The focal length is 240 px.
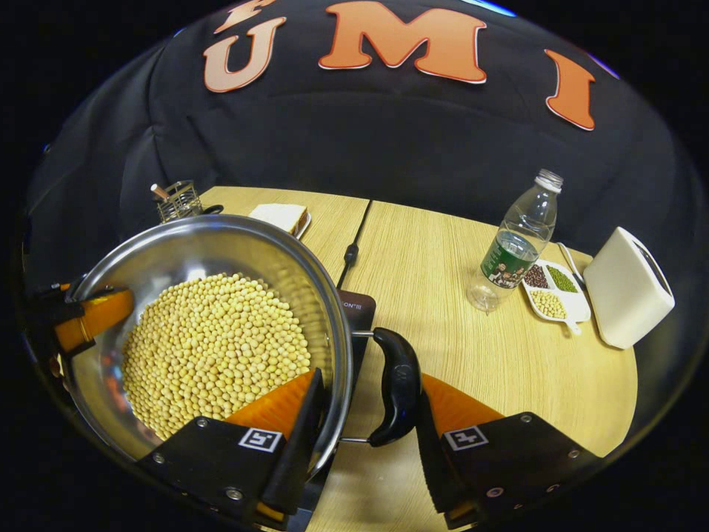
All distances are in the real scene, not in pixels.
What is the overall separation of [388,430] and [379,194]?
601 millimetres

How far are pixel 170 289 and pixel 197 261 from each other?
0.04 meters

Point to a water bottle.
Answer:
[514, 244]

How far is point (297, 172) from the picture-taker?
0.60 metres

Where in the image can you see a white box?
[625,289]

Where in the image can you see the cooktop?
(359, 306)

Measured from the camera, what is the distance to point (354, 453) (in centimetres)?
16.2

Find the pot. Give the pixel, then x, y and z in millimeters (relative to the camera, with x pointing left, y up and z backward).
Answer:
[210, 244], at (132, 26, -197)

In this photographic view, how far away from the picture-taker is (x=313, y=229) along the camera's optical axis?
448mm

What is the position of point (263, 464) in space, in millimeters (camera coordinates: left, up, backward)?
(27, -63, -43)

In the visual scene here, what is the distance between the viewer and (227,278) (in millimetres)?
211

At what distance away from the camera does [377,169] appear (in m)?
0.56

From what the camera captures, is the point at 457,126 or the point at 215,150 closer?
the point at 457,126

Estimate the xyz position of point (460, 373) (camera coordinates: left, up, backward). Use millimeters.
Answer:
(-123, -137, -236)

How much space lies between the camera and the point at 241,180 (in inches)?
25.19

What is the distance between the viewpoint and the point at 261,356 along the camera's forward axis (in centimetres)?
16.3

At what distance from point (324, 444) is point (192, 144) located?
0.75 metres

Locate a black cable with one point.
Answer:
[351,255]

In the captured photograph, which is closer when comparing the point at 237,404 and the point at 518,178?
the point at 237,404

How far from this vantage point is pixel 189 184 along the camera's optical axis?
41.0cm

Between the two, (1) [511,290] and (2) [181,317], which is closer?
(2) [181,317]

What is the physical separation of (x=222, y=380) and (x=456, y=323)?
0.28 m
